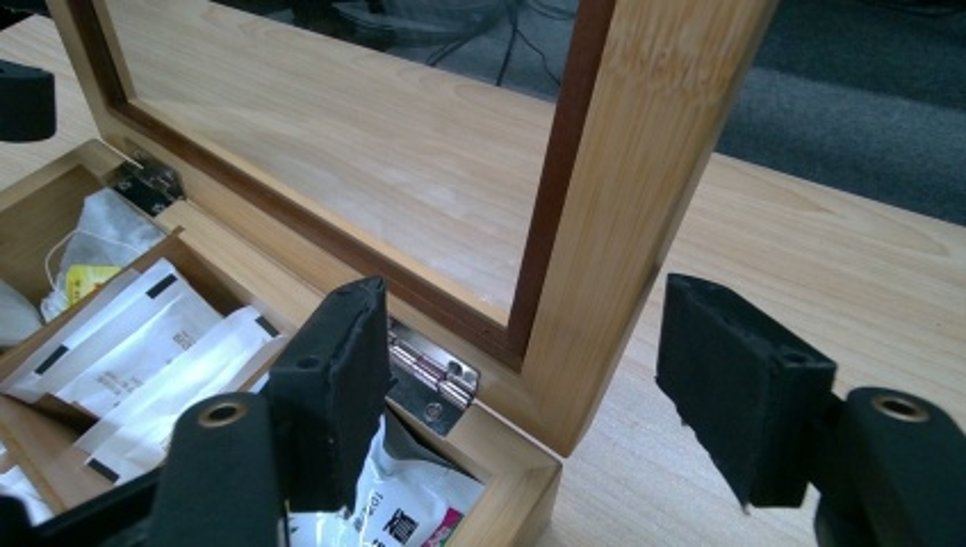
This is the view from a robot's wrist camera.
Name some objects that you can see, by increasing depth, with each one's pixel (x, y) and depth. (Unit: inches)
1. wooden box: [648, 94], 2.8 in
2. clear plastic packet: [408, 495], 5.1 in
3. clear plastic packet: [131, 441], 6.2 in
4. white sachet packet: [128, 288], 6.4 in
5. white sachet packet: [174, 299], 6.7 in
6. white tea bag: [183, 320], 6.7 in

